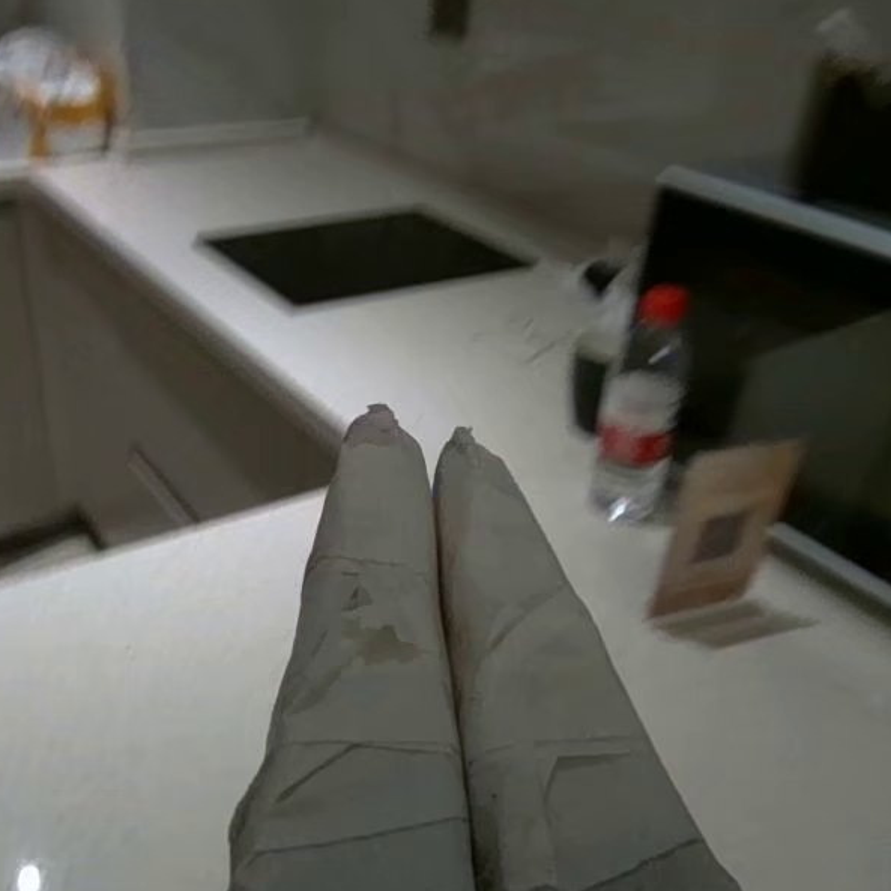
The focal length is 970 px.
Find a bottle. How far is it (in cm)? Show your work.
Position in the image: (645, 388)
Edge pixels: (617, 520), (666, 286)
Apparent size = √((666 - 617)² + (520 - 286)²) = 239 px
Real size ≈ 20.8 cm
Depth = focal length · real size / apparent size = 970 · 20.8 / 239 = 84.4 cm
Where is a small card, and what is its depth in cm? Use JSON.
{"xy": [738, 478], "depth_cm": 71.6}
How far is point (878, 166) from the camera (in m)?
0.776
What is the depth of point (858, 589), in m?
0.793
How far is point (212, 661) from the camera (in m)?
0.689
